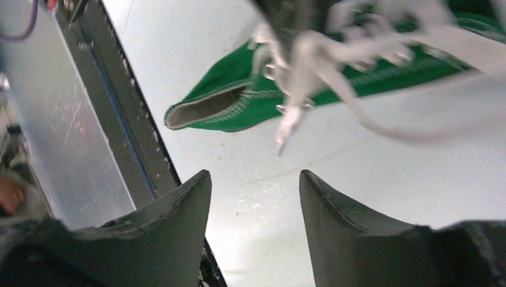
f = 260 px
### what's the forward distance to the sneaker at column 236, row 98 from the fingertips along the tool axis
6cm

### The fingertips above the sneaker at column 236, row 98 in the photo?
no

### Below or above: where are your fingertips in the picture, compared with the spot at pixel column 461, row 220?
above

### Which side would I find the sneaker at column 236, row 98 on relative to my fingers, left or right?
left

